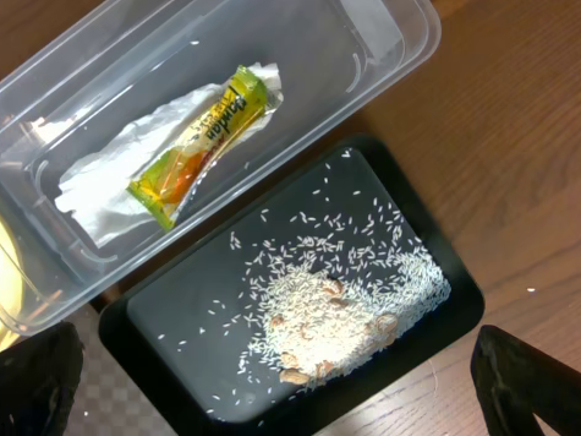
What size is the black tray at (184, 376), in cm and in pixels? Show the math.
Actual span: about 29.6 cm
Edges: (154, 403), (431, 219)
Apparent span = sqrt((431 - 154)^2 + (403 - 219)^2) = 333 px
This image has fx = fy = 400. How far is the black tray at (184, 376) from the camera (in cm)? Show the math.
Distance from the camera = focal length * actual span / apparent span = 400 * 29.6 / 333 = 35.6 cm
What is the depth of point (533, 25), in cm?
32.8
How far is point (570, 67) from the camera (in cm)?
33.3
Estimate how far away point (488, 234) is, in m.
0.35
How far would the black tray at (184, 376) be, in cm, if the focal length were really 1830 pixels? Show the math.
Distance from the camera = focal length * actual span / apparent span = 1830 * 29.6 / 333 = 162.7 cm
